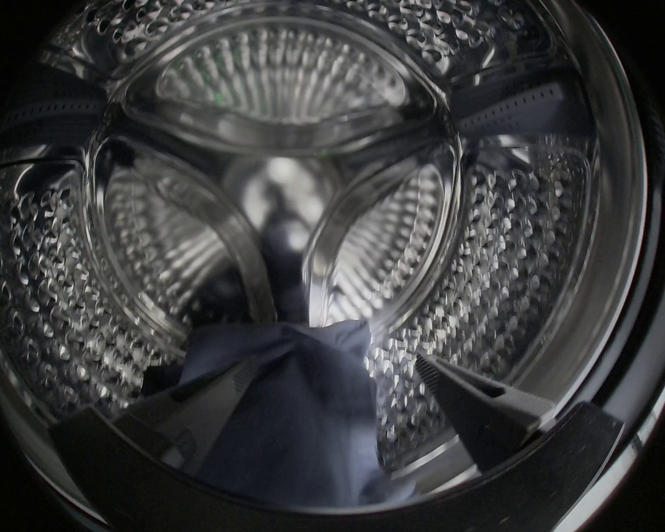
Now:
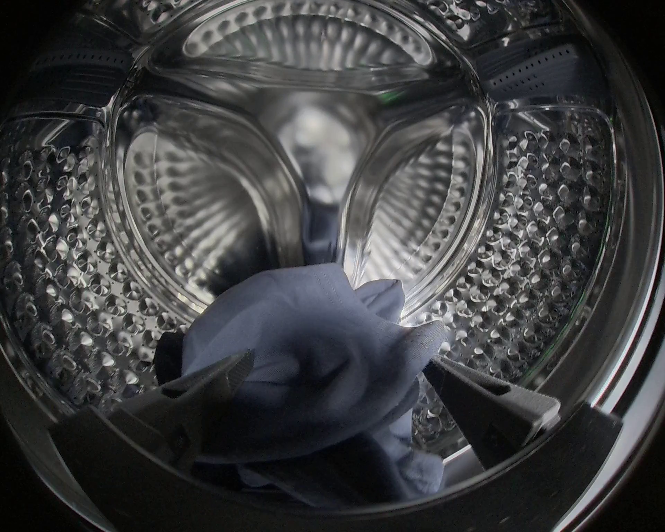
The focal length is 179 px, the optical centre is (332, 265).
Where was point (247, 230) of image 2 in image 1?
[219, 270]
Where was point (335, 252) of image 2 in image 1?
[301, 293]
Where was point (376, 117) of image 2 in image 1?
[343, 165]
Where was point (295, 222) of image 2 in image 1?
[262, 266]
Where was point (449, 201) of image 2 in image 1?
[416, 234]
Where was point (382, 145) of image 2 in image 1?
[347, 193]
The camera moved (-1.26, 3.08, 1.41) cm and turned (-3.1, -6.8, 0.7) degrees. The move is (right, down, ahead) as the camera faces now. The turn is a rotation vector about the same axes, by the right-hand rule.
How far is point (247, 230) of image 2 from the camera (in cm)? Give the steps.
Match in image 1: (219, 270)
Lens distortion: too large to triangulate
Estimated depth ~ 16.2 cm
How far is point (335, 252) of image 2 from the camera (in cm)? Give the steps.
Match in image 1: (301, 293)
Lens distortion: small
Without the rotation = (301, 293) rotated by (3.1, 6.8, -0.7) degrees = (323, 283)
Parallax in y = 283 - 252 = 31 px
Pixels from centre = 283 - 265 = 18 px
Depth = (focal length * move down - pixels from centre * move ahead) / parallax = (179 * 3.08 - 18 * 1.41) / 31 = (551.32 - 25.38) / 31 = 525.94 / 31 = 17.0 cm
